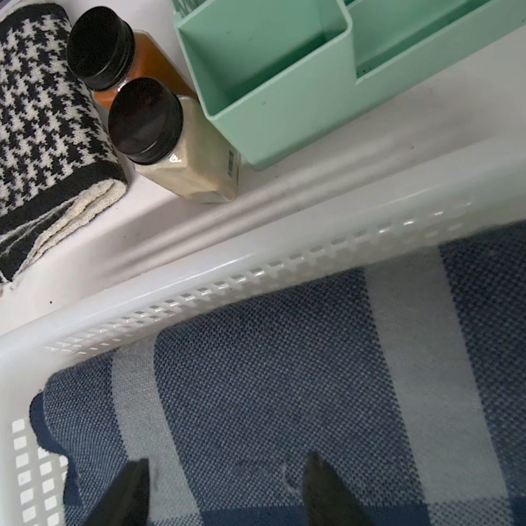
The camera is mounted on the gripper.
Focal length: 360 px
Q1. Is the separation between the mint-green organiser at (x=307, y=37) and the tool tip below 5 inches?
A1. no

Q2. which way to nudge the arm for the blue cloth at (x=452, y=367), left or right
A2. right

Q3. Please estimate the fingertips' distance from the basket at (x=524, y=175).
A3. approx. 6 inches

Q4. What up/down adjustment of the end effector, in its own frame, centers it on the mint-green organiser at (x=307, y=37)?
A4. up 5 inches

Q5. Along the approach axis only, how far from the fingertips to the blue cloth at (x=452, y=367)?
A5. approx. 2 inches

